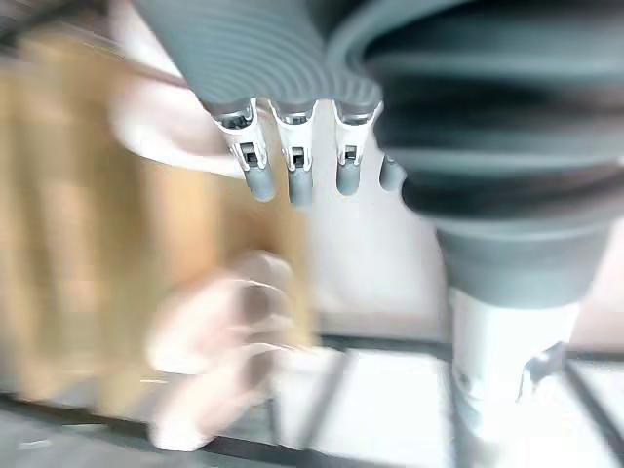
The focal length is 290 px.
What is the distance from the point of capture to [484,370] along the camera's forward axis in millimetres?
103

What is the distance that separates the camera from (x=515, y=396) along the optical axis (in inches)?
4.32

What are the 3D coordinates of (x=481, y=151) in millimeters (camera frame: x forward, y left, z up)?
(47, -26, 15)

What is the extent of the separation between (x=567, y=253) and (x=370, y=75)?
0.057m

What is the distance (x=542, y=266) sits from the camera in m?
0.068

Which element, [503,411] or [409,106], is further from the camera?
[503,411]

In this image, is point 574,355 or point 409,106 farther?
point 574,355

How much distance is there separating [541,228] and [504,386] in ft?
0.287

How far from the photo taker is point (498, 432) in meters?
0.126

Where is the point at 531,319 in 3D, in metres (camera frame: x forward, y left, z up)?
(0.081, -0.058, -0.021)

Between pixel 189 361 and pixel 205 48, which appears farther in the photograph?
pixel 189 361

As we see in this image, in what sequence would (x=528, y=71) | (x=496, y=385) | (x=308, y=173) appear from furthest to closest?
(x=308, y=173) > (x=496, y=385) > (x=528, y=71)

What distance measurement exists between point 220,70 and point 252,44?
1.5cm

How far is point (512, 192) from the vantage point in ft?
0.159

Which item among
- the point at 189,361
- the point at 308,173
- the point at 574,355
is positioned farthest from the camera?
the point at 574,355

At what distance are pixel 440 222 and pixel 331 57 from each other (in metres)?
0.042

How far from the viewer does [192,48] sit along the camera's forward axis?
0.065 meters

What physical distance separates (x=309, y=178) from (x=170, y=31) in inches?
3.78

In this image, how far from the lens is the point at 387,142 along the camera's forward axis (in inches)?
2.51

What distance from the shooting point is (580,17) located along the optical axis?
0.035 m

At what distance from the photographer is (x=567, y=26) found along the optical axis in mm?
36

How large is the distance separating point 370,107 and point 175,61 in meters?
0.061

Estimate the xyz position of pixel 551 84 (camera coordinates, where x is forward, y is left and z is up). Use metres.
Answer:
(0.044, -0.035, 0.024)
